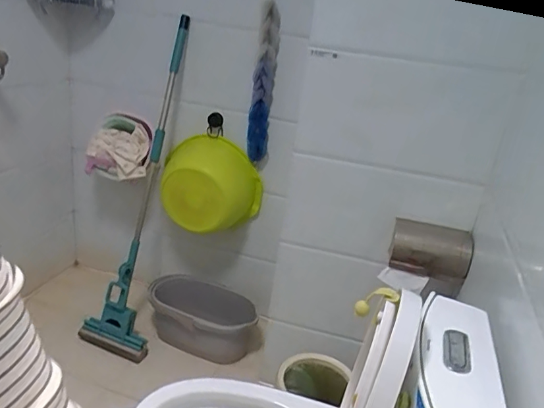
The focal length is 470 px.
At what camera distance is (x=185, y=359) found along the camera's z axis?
1810 millimetres

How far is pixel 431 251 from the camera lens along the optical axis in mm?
1309

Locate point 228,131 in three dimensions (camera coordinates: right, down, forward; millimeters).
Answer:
(-162, -266, 1753)

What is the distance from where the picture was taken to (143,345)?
1.71m

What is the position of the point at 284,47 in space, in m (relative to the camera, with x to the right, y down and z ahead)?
(0.040, -0.487, 1.471)

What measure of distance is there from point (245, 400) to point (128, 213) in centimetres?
94.2

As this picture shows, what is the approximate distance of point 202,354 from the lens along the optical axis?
1778 mm

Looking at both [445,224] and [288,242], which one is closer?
[445,224]

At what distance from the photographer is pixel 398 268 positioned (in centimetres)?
133.6

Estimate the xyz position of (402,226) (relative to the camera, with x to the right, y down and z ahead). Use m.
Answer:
(0.370, 0.063, 1.347)

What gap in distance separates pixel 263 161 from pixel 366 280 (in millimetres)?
602

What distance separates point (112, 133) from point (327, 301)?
1026mm

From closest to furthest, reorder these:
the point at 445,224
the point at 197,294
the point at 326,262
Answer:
the point at 445,224
the point at 326,262
the point at 197,294

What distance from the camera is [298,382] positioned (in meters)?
1.44

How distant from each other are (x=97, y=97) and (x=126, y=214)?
466 mm

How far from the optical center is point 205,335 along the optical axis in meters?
1.68

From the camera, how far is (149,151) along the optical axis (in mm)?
1763

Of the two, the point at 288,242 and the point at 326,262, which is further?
the point at 288,242

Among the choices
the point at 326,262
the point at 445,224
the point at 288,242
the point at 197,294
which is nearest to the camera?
the point at 445,224

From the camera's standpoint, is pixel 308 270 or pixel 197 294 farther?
pixel 197 294

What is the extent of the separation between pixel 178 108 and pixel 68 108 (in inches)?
18.76

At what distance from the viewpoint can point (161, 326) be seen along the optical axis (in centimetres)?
179.4

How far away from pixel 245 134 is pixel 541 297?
3.525ft
